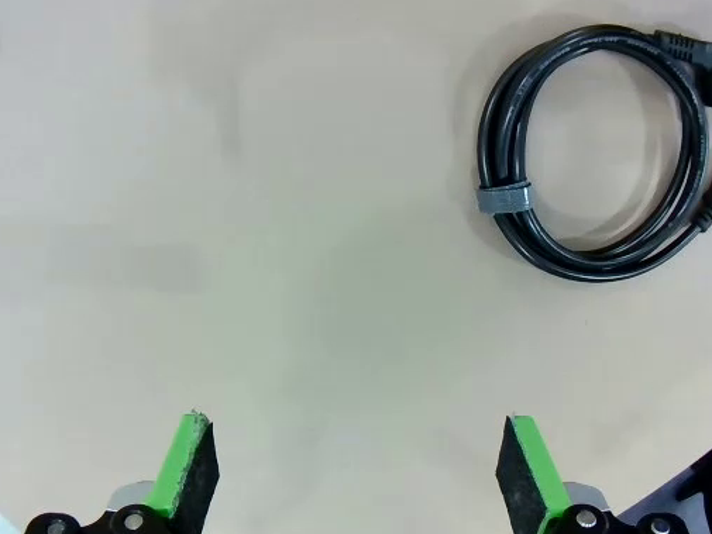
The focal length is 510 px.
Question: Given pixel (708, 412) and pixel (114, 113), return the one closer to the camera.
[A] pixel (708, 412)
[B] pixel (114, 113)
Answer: [B]

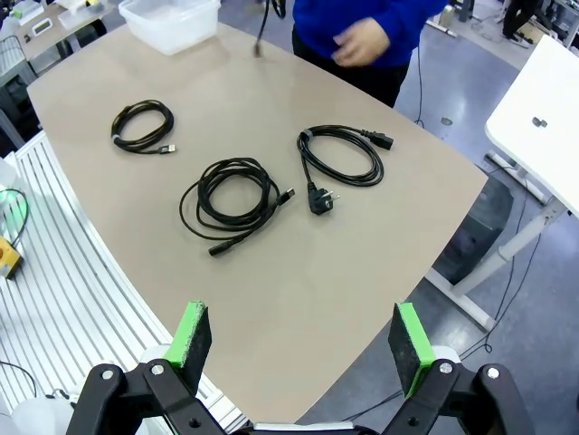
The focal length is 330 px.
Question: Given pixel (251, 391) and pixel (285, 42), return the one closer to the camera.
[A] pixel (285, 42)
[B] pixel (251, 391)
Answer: [B]

